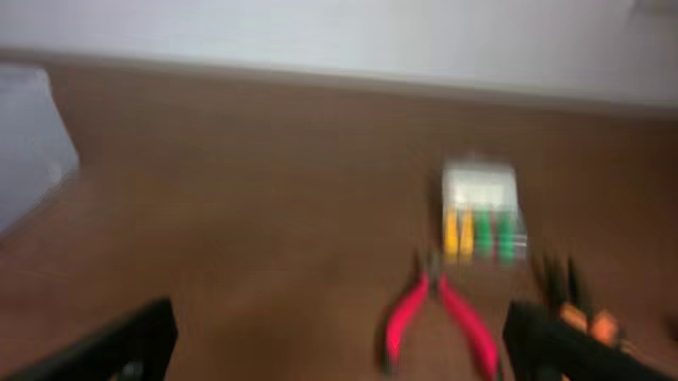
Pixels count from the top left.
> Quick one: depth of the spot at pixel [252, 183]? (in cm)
About 36.7 cm.
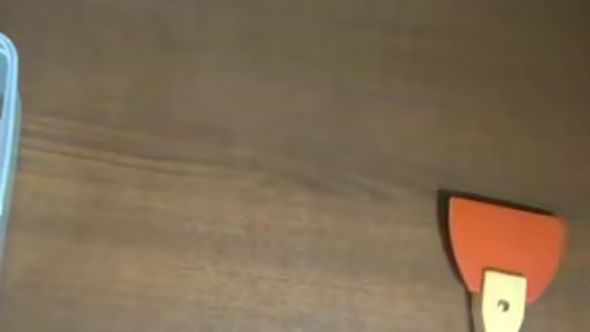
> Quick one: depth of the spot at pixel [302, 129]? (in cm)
About 53.5 cm.
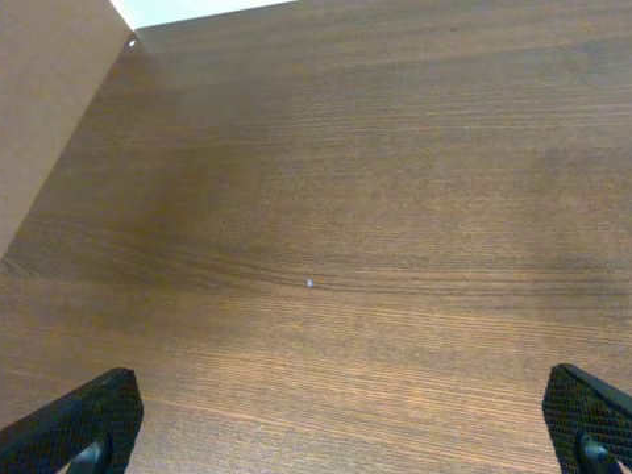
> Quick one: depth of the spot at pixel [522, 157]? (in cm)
About 35.2 cm.
